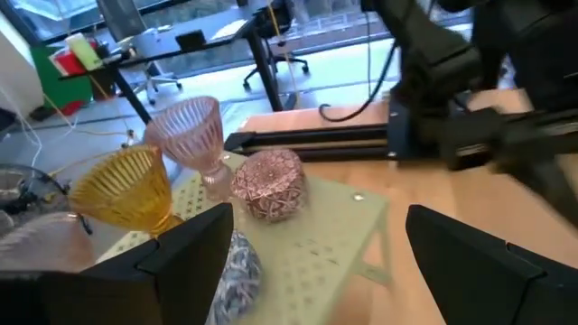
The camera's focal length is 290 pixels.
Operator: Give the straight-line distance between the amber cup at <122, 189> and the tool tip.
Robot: Around 155 mm
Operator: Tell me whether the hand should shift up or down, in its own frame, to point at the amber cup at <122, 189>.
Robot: Down
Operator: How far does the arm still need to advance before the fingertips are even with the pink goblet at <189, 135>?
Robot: Around 133 mm
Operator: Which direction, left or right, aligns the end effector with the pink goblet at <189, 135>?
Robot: Left
